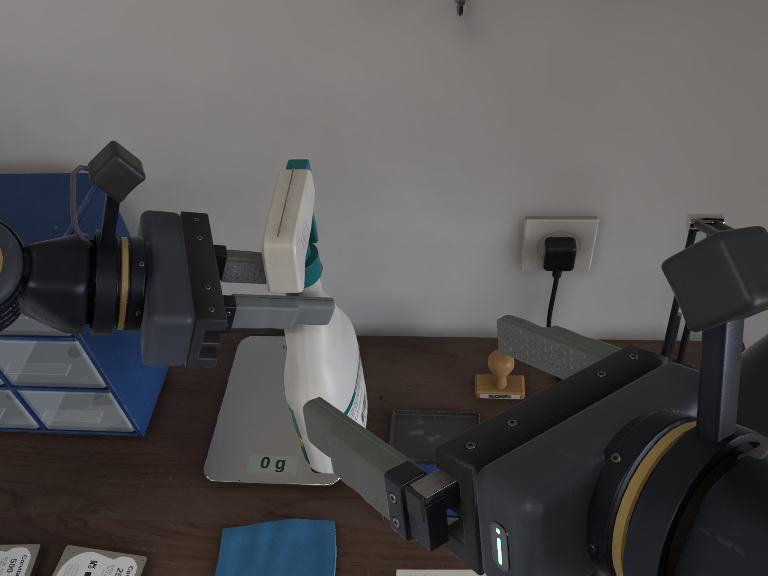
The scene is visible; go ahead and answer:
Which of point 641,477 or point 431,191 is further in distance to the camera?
point 431,191

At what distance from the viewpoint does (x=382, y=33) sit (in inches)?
26.41

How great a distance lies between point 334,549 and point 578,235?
1.477ft

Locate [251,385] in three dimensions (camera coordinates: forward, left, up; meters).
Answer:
(0.927, 0.173, -0.127)

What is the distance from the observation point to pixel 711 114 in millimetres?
704

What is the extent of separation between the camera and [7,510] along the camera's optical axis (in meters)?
0.852

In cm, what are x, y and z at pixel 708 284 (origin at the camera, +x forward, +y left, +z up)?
(20.2, -9.3, 0.1)

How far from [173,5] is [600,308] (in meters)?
0.620

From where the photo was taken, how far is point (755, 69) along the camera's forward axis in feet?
2.183

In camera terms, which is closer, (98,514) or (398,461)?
(398,461)

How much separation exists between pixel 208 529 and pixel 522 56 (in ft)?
2.020

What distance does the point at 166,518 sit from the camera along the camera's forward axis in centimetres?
82.9

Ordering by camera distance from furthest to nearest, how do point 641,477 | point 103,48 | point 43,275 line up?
point 103,48 > point 43,275 > point 641,477

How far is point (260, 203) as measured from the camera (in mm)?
843

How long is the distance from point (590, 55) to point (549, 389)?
483 mm

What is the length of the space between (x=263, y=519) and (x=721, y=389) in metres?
0.692

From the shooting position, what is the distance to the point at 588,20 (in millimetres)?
644

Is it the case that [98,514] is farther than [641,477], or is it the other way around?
[98,514]

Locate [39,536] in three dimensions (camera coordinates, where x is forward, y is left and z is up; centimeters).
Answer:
(82.6, 40.1, -28.9)

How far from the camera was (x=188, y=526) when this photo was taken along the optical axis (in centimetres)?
82.0

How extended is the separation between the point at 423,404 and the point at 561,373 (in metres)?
0.565

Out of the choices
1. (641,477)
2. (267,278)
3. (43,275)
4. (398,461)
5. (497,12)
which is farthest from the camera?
(497,12)

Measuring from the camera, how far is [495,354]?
0.860 meters
